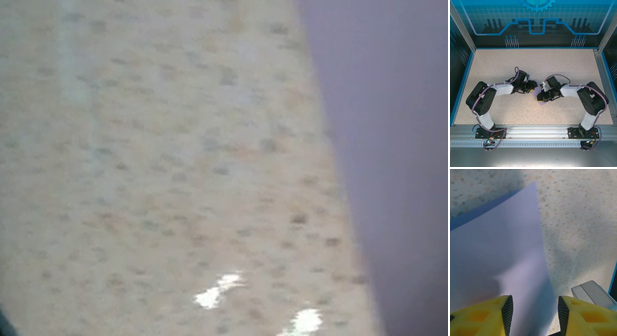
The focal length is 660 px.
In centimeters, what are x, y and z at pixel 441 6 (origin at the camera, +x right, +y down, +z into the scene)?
(3.0, -2.2, 8.8)

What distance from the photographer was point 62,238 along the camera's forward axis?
0.245 meters

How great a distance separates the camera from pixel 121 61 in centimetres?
17.3

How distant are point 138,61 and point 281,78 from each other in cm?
5.5

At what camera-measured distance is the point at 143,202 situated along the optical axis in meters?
0.181

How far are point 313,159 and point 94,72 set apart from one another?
0.296ft

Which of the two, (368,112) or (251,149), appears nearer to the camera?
(368,112)

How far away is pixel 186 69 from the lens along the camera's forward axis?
0.483 ft

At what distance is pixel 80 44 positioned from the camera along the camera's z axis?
190 millimetres

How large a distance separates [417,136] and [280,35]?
3.4 centimetres

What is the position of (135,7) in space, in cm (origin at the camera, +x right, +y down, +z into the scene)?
(-2.0, -3.8, 16.0)

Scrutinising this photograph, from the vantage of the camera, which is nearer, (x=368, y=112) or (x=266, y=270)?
(x=368, y=112)

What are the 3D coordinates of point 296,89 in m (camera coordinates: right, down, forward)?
(0.013, -0.014, 0.118)

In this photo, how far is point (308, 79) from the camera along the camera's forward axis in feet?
0.375

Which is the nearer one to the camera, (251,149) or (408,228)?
(408,228)

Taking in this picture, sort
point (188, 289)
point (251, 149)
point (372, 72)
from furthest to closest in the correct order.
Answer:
point (188, 289) → point (251, 149) → point (372, 72)

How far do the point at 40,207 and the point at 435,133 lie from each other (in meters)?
0.193

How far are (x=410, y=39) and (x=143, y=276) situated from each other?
0.122m

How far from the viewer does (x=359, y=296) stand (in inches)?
4.53

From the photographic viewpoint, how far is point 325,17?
10.8 centimetres

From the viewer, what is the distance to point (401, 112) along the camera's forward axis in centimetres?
9.8

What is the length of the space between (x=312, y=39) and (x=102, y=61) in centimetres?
8.5

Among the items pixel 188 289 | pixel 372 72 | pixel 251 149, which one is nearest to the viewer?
pixel 372 72
